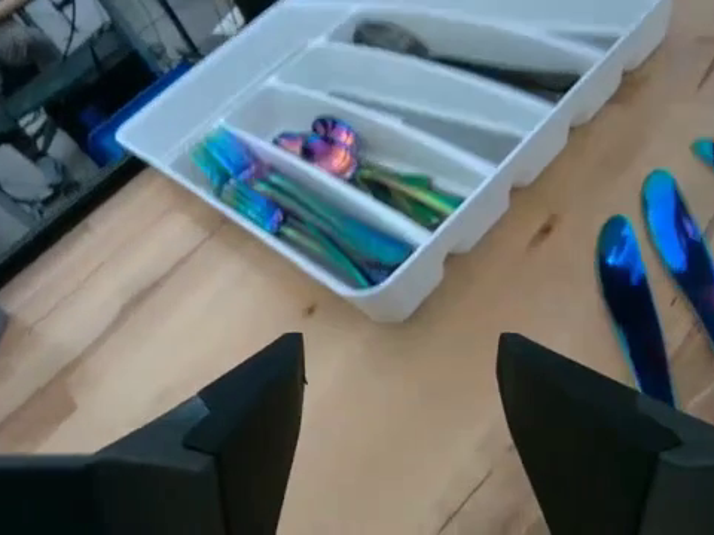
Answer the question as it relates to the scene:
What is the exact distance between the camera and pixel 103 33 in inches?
106.92

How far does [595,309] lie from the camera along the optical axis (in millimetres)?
232

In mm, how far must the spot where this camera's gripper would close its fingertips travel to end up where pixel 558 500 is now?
42

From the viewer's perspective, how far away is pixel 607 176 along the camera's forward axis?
0.923ft

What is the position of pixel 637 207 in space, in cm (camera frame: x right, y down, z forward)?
(15.3, -3.3, 26.1)

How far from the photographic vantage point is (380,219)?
28.6 cm

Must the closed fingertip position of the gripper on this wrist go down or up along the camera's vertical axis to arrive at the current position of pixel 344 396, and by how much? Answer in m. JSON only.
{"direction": "down", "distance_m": 0.047}

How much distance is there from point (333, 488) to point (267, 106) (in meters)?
0.327

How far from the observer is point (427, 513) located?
201 mm

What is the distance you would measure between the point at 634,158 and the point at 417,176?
0.130 meters

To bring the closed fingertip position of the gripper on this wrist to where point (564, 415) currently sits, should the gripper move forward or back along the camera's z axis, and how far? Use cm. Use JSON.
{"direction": "back", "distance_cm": 3.2}

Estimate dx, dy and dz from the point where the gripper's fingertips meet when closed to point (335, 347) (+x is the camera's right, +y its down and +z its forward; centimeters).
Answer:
(-2.3, 2.5, 16.5)

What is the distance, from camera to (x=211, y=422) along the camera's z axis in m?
0.065

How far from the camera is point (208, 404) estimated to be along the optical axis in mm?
71

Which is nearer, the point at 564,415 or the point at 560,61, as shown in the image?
the point at 564,415

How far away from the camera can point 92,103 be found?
2.859 m

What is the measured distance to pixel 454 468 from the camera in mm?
209

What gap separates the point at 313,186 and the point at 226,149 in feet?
0.326

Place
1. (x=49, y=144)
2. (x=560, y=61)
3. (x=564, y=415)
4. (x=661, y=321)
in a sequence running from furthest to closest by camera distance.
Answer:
(x=49, y=144), (x=560, y=61), (x=661, y=321), (x=564, y=415)

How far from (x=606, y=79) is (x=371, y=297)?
194 millimetres

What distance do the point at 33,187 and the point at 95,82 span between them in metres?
0.791

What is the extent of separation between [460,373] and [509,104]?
0.185m

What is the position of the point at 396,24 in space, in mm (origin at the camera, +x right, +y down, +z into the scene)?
(35, -218, 432)

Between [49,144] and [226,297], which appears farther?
[49,144]

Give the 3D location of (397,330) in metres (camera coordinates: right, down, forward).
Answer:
(0.023, 0.035, 0.266)

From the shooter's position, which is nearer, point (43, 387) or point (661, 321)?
point (661, 321)

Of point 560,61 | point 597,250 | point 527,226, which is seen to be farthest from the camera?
point 560,61
